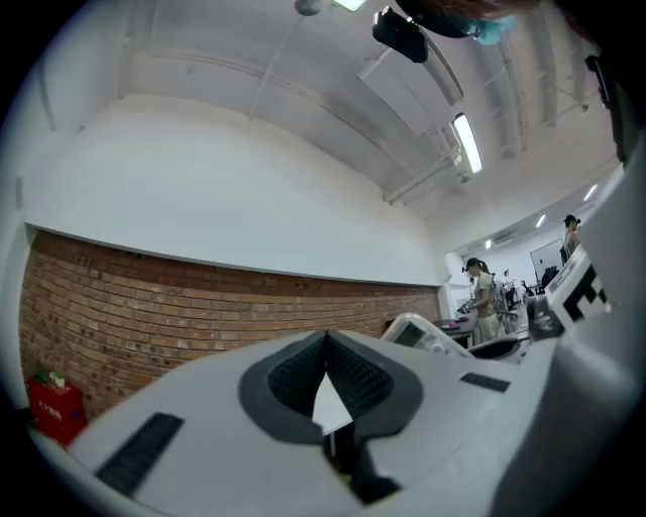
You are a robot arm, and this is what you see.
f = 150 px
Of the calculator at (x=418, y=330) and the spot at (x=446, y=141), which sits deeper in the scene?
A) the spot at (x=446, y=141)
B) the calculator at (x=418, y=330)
A
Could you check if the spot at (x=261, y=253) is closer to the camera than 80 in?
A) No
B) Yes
B
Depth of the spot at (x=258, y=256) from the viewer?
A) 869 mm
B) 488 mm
A
